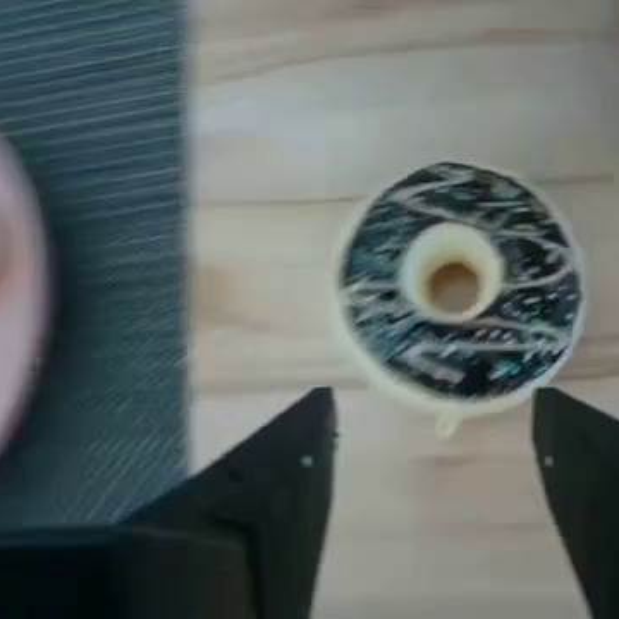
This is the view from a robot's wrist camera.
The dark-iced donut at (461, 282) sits 87 mm from the gripper's fingertips.
